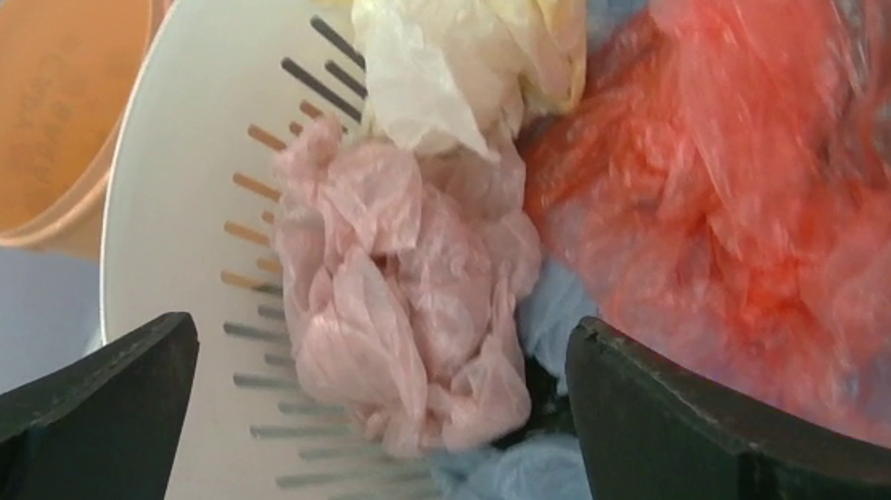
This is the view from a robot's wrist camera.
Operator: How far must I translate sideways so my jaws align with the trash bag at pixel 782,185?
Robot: right 13.8 cm
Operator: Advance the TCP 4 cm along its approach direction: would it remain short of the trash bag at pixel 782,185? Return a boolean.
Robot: true
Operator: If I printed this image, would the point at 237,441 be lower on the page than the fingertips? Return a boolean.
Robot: true
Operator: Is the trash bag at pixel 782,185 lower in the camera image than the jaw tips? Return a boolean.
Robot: false
